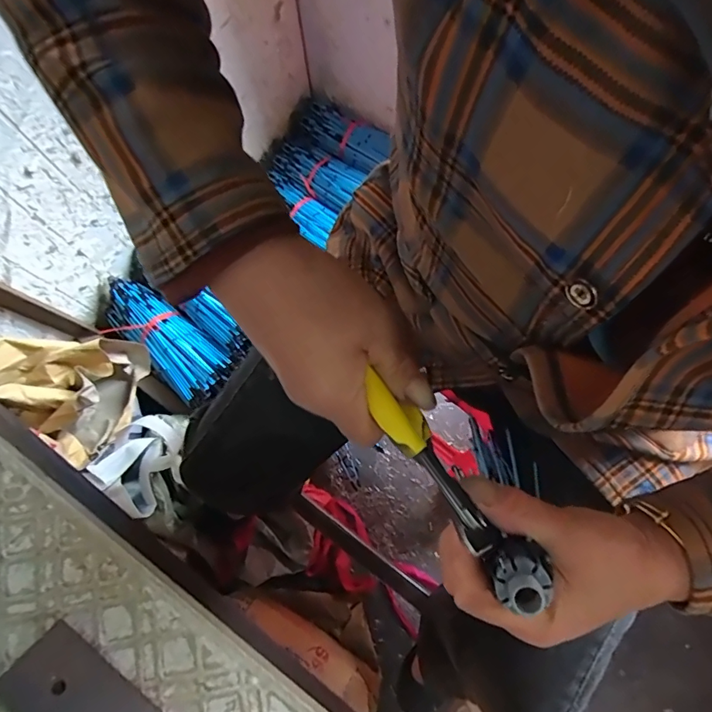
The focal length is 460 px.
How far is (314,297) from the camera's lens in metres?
0.203

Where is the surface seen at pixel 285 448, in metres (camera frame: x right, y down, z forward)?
(-0.068, 0.090, 0.447)

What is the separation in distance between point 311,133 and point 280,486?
891mm

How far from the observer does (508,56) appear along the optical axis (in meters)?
0.151

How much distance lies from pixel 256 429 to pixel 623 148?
0.366 m

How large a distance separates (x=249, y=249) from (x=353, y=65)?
94.9 cm

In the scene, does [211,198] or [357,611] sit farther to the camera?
[357,611]

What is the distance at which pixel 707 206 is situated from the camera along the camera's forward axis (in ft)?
0.476

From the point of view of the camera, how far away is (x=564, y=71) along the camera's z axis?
14.2 centimetres

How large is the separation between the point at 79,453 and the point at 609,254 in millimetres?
828

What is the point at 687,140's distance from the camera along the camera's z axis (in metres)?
0.148

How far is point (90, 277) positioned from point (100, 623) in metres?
0.802

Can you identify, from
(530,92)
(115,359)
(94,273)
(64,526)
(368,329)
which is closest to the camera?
(530,92)

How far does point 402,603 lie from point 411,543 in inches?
4.47

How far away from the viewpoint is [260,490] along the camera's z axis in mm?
464

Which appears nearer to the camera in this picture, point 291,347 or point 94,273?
point 291,347

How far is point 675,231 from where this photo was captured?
0.511ft

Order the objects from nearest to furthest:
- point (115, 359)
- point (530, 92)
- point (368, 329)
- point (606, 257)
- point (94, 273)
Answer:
point (530, 92) → point (606, 257) → point (368, 329) → point (115, 359) → point (94, 273)

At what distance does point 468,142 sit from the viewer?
0.187 metres

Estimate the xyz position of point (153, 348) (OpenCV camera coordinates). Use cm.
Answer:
(-37.5, -1.4, 85.6)

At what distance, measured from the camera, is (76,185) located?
744 millimetres

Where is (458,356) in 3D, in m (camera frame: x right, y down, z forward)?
(0.084, 0.000, 0.382)

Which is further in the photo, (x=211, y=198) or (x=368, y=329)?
(x=368, y=329)
